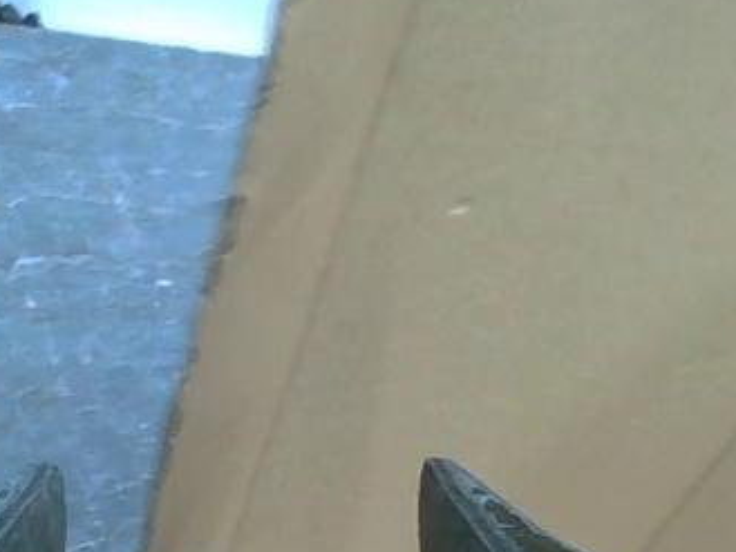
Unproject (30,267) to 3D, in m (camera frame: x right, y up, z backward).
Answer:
(-0.143, 0.004, -0.397)

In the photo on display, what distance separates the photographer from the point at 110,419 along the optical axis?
357mm

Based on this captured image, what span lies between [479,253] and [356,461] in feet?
0.210

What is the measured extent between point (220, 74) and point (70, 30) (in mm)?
91

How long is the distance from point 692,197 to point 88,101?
338 millimetres

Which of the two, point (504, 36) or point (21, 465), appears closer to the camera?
point (504, 36)

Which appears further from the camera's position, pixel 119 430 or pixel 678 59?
pixel 119 430

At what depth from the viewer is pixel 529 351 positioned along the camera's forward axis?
25.1cm

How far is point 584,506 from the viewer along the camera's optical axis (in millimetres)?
314

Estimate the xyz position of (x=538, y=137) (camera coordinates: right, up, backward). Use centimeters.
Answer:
(3.4, 2.8, -20.5)

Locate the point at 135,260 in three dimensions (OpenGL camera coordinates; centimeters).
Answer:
(-10.3, 0.7, -42.0)

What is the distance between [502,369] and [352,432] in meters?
0.042

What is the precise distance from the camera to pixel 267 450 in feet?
0.724

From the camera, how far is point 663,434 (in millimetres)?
305

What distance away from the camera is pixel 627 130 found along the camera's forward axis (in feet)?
0.709

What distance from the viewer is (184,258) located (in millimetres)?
432

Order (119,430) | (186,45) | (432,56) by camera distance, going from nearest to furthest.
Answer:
(432,56) < (119,430) < (186,45)

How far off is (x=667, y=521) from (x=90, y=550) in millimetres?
200

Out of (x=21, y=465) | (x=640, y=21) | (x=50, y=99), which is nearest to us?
(x=640, y=21)

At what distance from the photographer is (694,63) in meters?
0.212

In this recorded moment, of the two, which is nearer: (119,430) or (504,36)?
(504,36)

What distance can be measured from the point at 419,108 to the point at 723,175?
0.299ft

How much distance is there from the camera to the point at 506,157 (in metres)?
0.205
